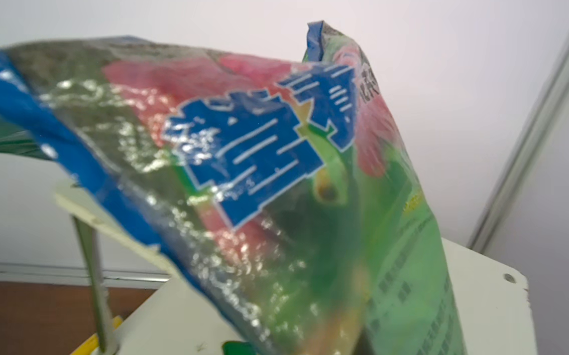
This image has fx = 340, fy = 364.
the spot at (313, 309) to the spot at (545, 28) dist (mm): 602
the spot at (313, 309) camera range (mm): 67
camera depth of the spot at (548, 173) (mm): 569
